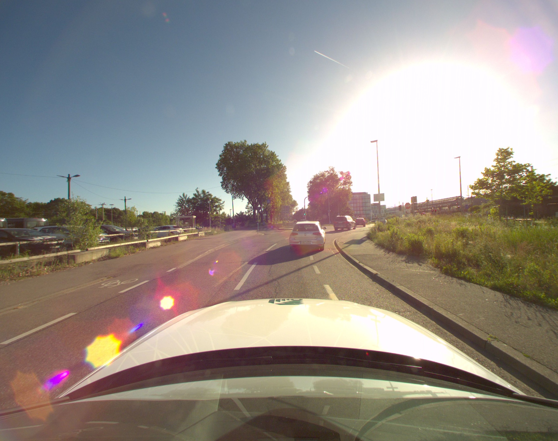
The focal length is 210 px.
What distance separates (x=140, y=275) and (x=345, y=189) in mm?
74602

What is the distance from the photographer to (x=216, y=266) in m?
7.41

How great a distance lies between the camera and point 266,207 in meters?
68.8

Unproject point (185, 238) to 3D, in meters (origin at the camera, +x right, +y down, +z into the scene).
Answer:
(-8.26, 1.62, 17.78)

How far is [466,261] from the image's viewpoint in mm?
6332

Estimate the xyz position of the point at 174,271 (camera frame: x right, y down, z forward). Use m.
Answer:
(-3.61, 1.72, 6.98)

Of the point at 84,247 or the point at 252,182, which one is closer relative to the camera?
the point at 84,247

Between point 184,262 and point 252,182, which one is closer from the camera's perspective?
point 184,262

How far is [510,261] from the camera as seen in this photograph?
509cm

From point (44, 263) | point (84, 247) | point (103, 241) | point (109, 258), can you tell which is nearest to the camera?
point (44, 263)

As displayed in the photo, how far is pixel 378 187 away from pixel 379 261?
49.7 ft

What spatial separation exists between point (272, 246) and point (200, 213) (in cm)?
2330

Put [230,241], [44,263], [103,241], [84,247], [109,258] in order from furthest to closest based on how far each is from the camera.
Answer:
[230,241] → [103,241] → [84,247] → [109,258] → [44,263]

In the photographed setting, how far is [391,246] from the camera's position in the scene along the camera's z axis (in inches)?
361

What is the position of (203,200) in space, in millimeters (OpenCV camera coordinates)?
(-12323, -2925, 32442)

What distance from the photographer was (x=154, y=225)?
53.1ft

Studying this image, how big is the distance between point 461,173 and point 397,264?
92.4 ft

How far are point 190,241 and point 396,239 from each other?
1405cm

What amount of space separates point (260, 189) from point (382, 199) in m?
35.1

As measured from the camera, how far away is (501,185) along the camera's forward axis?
54.2 ft

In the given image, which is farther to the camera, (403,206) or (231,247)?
(403,206)

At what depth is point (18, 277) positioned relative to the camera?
6.33 meters

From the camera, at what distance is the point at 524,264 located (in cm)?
423
